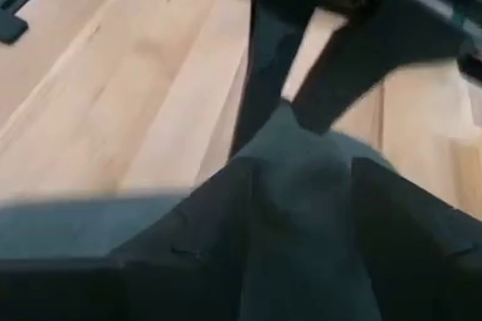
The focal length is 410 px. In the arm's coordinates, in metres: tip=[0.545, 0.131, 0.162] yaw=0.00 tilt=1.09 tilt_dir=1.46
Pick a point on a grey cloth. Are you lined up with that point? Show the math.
Grey cloth: at (296, 184)
Going straight down, the gripper lands at: (298, 190)
Error right in the picture ≈ 0.000 m
Error up in the picture ≈ 0.002 m
Picture right, in the arm's axes = (cos(yaw), sin(yaw)) = (cos(0.00), sin(0.00)) = (1.000, 0.000)
Picture up, in the arm's axes = (-sin(yaw), cos(yaw)) = (0.000, 1.000)
Move = error right · picture right + error up · picture up = 0.000 · (1.000, 0.000) + 0.002 · (0.000, 1.000) = (0.000, 0.002) m
Goal = tip + move = (0.545, 0.131) + (0.000, 0.002) = (0.545, 0.133) m
Length of the move = √(0.000² + 0.002²) = 0.002 m
Lined up (within 0.02 m)? 0.002 < 0.02, so yes
